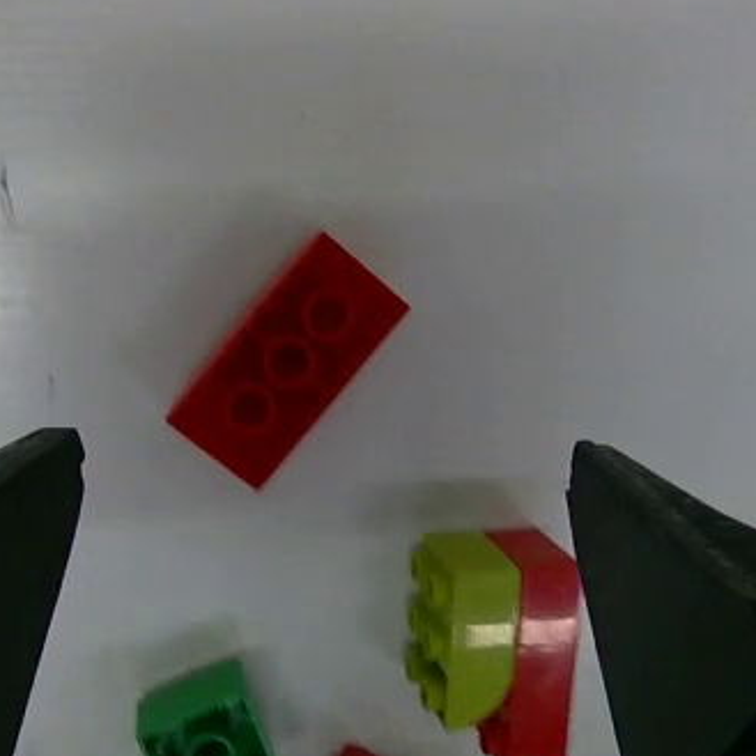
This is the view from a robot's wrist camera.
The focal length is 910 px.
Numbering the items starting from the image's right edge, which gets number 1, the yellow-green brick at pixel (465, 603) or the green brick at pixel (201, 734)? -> The yellow-green brick
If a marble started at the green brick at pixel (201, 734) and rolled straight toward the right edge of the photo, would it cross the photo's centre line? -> Yes
